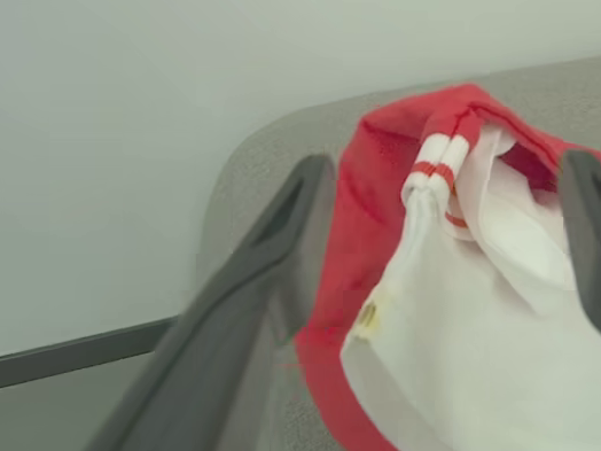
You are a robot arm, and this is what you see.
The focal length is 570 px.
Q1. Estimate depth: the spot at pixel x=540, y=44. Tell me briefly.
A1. 472 mm or so.

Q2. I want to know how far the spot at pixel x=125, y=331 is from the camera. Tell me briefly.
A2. Its depth is about 657 mm.

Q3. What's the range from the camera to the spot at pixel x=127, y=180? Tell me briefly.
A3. The depth is 540 mm.

